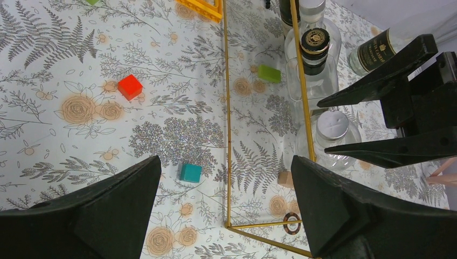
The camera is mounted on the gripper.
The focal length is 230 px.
**Which way, left or right in the camera's view, would the teal cube at <191, 171> move if kicked on the side turned toward the green cube at <269, 74>?**
left

**Someone faces the lens and wants the green cube at <269, 74>. Starting from the red cube at <129, 86>, which way should they reach, their left or right?**
left

**If this photo were cropped to just its right half, would most of the red cube at <129, 86> survive the crop?**
no

**With a gradient filter shading the upper part of the frame, which of the teal cube at <191, 171> or the green cube at <269, 74> receives heavier shading?**
the green cube

